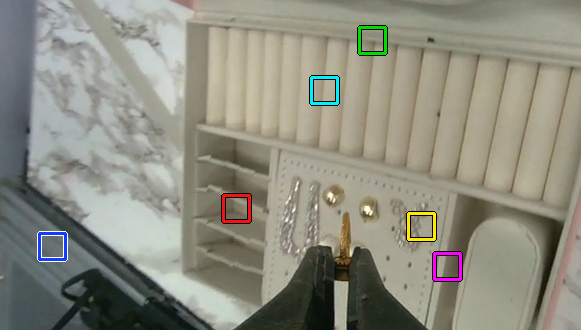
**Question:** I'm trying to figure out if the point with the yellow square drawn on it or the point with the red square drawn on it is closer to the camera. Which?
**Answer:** point with the yellow square drawn on it

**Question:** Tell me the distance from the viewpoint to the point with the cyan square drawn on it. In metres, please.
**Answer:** 0.258

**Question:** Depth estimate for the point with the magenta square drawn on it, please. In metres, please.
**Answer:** 0.218

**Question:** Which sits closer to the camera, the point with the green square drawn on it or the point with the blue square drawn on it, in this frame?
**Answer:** point with the green square drawn on it

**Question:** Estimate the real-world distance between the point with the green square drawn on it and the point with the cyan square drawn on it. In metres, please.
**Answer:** 0.038

